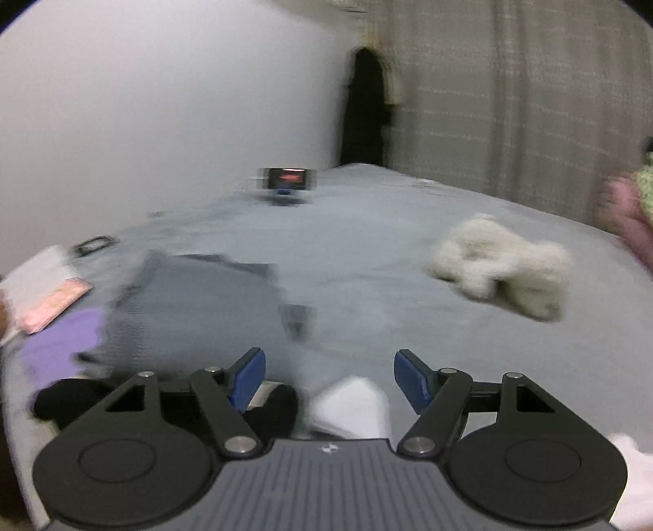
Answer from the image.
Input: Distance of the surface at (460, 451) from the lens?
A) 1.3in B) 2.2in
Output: B
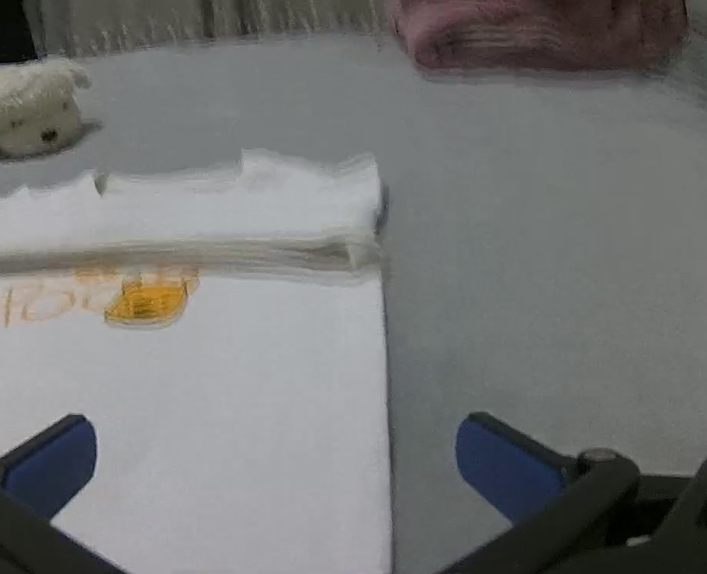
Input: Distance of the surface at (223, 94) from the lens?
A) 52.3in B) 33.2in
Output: B
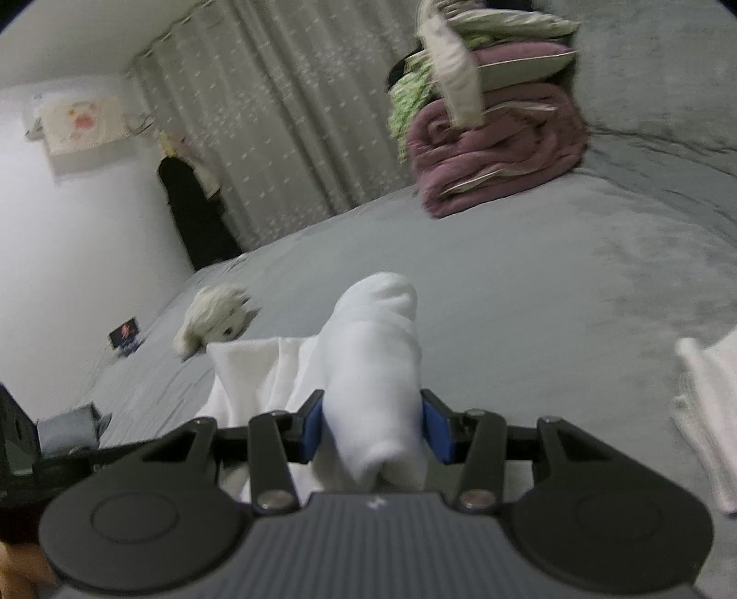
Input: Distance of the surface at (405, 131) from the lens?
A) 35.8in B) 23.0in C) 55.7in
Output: A
